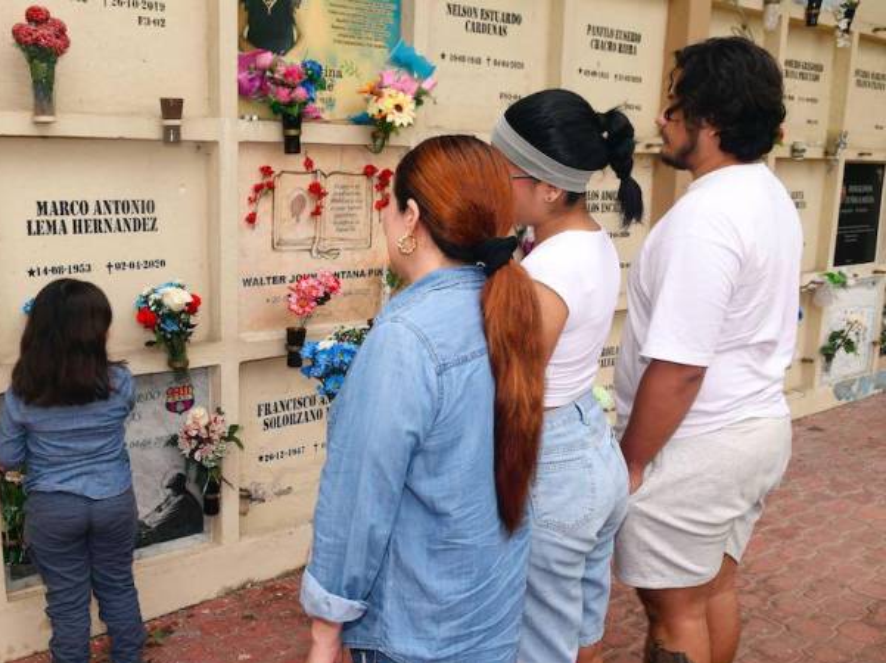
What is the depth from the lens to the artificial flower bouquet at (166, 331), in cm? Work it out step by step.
Edge pixels: (175, 281), (175, 372)
Actual size across the line of sight ≈ 33.1 cm
Apparent size = 372 − 281 = 91 px
Focal length ≈ 960 px
Depth = focal length × actual size / apparent size = 960 × 33.1 / 91 = 349.2 cm
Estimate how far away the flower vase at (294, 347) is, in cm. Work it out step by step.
Edge pixels: (296, 326), (294, 368)
Actual size across the line of sight ≈ 17.6 cm
Apparent size = √((296 − 294)² + (368 − 326)²) = 42 px
Depth = focal length × actual size / apparent size = 960 × 17.6 / 42 = 402.3 cm
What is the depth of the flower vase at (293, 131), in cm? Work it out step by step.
Edge pixels: (292, 114), (291, 154)
Actual size across the line of sight ≈ 16.0 cm
Apparent size = √((292 − 291)² + (154 − 114)²) = 40 px
Depth = focal length × actual size / apparent size = 960 × 16.0 / 40 = 384.0 cm
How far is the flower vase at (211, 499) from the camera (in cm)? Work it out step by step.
Edge pixels: (211, 478), (211, 516)
Actual size across the line of sight ≈ 15.3 cm
Apparent size = 516 − 478 = 38 px
Depth = focal length × actual size / apparent size = 960 × 15.3 / 38 = 386.5 cm
